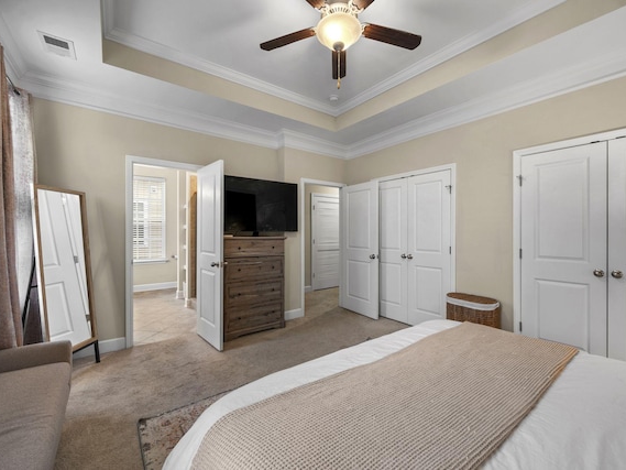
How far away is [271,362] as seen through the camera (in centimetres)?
267

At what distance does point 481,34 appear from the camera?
2.29 metres

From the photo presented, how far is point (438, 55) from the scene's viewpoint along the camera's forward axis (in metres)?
2.59

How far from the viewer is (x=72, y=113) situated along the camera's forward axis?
276 centimetres

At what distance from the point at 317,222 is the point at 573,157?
169 inches

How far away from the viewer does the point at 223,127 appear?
3583mm

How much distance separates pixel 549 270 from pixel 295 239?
115 inches

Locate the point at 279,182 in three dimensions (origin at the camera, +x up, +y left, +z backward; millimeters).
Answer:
(738, 461, -3920)

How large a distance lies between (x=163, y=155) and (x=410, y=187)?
3.04 metres

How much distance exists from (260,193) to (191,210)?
173cm

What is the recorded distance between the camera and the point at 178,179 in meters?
5.62

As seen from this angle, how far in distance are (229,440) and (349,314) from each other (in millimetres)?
3533

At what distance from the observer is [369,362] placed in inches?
52.1

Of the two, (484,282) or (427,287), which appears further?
(427,287)

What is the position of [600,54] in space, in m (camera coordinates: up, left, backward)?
(1.42, -2.26, -2.13)

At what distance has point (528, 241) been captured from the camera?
8.58ft

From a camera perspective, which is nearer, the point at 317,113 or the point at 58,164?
the point at 58,164

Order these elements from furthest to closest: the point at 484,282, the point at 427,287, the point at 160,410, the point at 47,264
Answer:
the point at 427,287 > the point at 484,282 > the point at 47,264 > the point at 160,410

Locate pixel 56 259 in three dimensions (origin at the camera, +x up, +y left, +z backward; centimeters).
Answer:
(-21, 222, -247)

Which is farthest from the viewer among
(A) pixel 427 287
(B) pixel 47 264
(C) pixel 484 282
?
(A) pixel 427 287

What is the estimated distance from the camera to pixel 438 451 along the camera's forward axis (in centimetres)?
74

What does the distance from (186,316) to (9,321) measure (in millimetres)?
2475

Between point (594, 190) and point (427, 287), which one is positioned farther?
point (427, 287)
